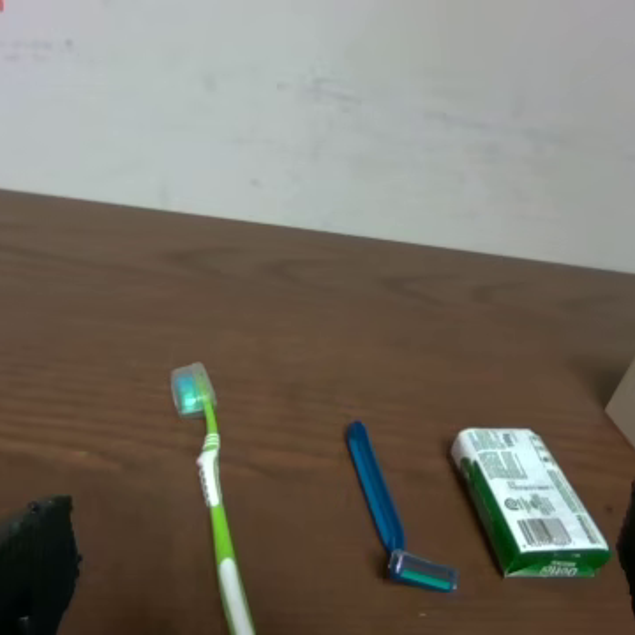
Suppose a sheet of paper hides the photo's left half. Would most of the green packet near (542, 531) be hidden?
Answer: No.
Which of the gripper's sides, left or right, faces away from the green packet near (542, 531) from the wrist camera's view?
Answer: Left.
